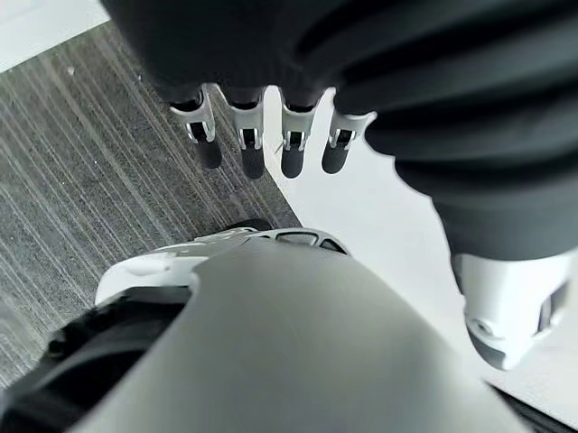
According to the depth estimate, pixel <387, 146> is 3 inches from the camera.
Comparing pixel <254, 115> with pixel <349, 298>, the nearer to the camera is pixel <349, 298>.
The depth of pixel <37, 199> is 22 inches.
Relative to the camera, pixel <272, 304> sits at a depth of 4 inches.
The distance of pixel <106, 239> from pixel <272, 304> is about 24 inches.
